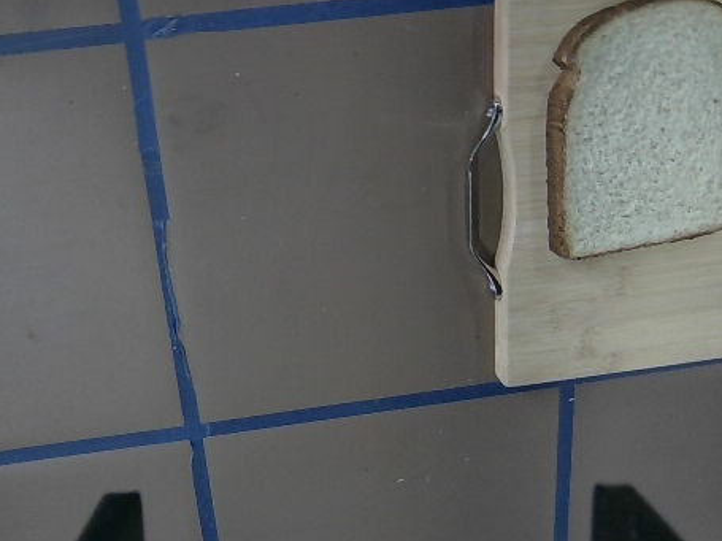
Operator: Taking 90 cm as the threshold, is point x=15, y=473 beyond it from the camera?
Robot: No.
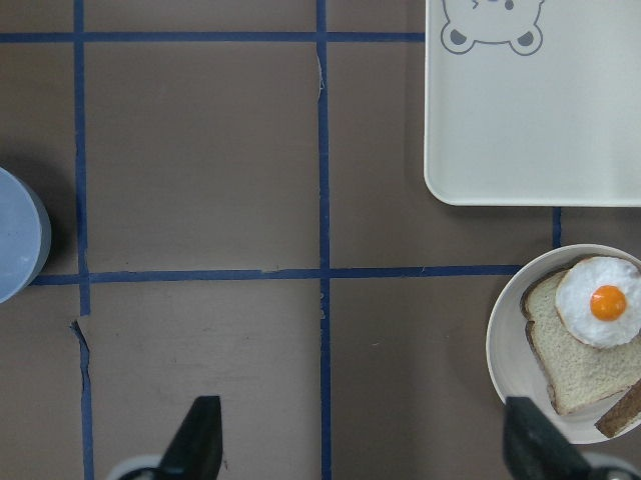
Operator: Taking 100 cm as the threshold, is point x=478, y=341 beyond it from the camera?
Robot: No.
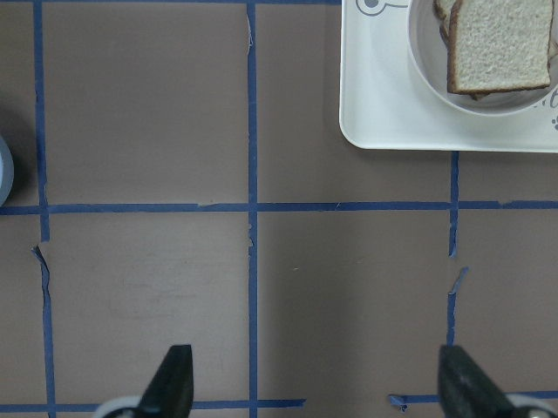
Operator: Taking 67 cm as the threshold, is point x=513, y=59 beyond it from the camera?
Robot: No.
